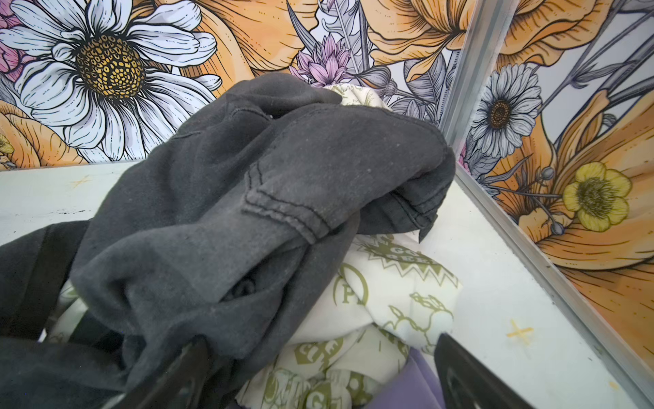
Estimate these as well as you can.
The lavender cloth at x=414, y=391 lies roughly 8cm from the fingertips.
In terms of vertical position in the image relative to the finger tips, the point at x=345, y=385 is further down.
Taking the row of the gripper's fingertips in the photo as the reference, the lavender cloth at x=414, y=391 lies below it.
